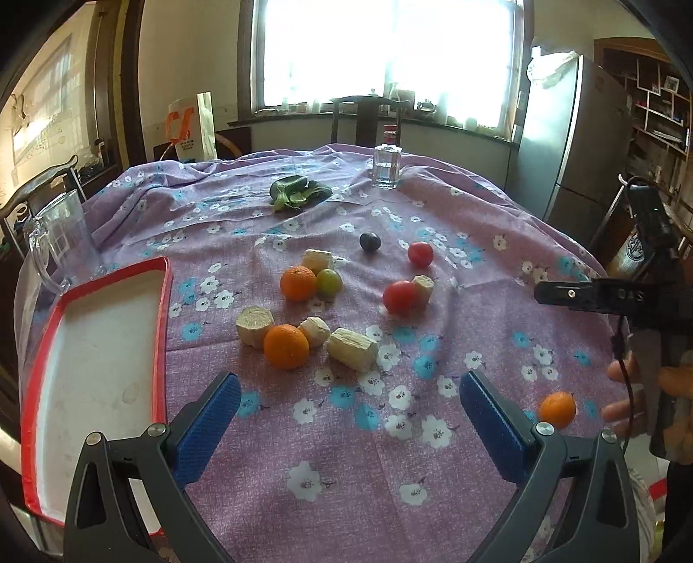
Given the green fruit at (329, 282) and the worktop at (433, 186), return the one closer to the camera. The green fruit sits closer.
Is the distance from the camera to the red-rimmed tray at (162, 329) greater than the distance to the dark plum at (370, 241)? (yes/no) no
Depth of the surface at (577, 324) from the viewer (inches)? Its depth is about 10.4 inches.
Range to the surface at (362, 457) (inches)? Somewhere near 6.2 inches.
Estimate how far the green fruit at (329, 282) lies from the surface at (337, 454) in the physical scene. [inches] Roughly 6.4 inches in a straight line.
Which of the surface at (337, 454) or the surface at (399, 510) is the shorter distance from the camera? The surface at (399, 510) is nearer the lens.
